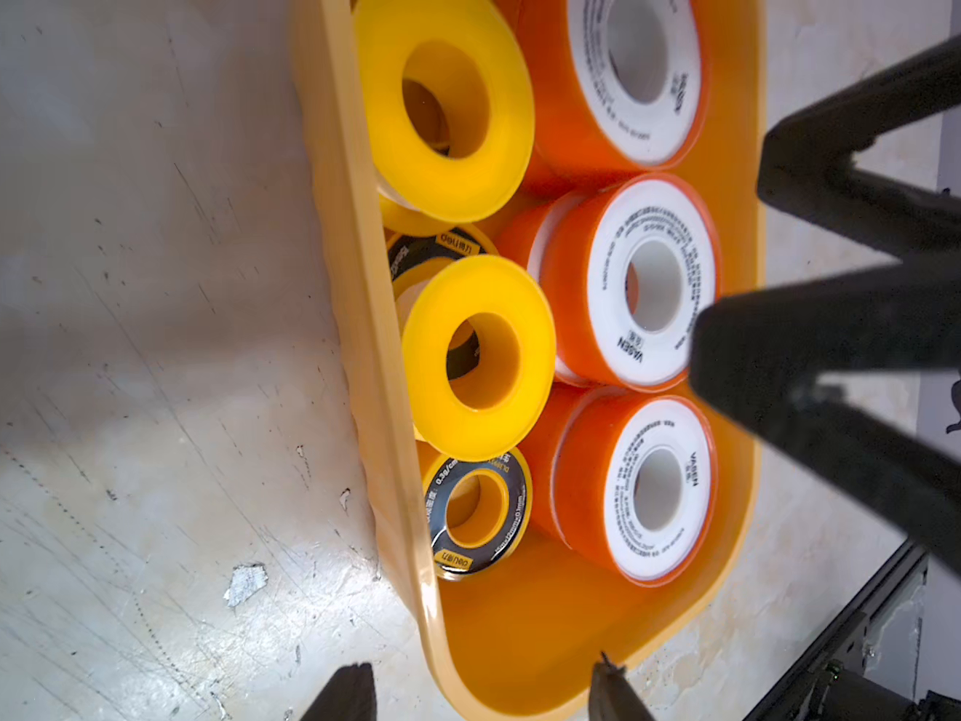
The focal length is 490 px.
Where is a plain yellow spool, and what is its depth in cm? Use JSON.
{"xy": [473, 413], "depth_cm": 14.3}
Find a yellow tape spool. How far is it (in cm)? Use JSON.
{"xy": [449, 46], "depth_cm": 12.8}
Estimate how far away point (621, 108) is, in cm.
15.3
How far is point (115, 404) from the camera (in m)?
0.132
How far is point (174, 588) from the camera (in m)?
0.146
